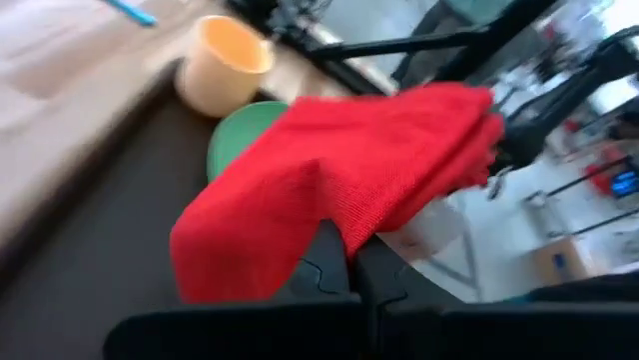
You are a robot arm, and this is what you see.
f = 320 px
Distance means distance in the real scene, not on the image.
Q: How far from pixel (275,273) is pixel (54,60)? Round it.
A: Roughly 34 centimeters.
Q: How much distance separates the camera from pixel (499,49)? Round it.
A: Around 54 centimeters.
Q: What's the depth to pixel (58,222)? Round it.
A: 25 centimeters from the camera.
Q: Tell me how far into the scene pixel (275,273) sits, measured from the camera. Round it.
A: Close to 14 centimeters.
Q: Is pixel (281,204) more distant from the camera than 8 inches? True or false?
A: false
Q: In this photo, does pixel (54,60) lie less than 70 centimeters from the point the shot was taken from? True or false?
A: true
